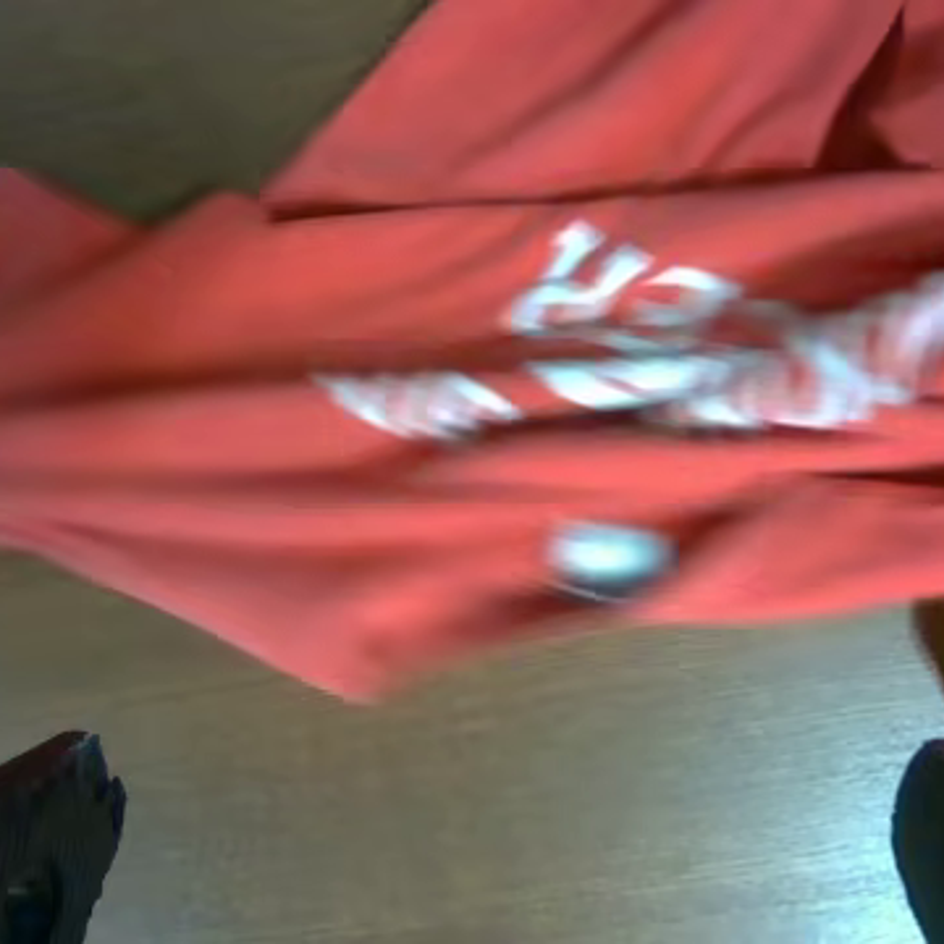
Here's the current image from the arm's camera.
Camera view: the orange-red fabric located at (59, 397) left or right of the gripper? left
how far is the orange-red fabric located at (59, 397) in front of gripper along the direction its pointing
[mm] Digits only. 258
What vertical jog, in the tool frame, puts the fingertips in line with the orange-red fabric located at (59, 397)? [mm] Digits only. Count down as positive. 47
